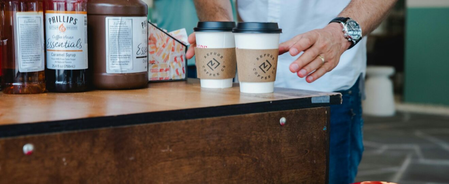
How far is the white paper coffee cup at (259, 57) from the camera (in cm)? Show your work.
Endpoints: (256, 22), (256, 93)
True span ~ 14.4 cm
Span in the image = 93 - 22 = 71 px
Focal length ~ 490 px
Distance = focal length * true span / span in the image = 490 * 14.4 / 71 = 99.4 cm
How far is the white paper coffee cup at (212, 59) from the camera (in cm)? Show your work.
Endpoints: (214, 21), (216, 88)
True span ~ 14.8 cm
Span in the image = sqrt((216 - 214)**2 + (88 - 21)**2) = 67 px
Distance = focal length * true span / span in the image = 490 * 14.8 / 67 = 108.2 cm
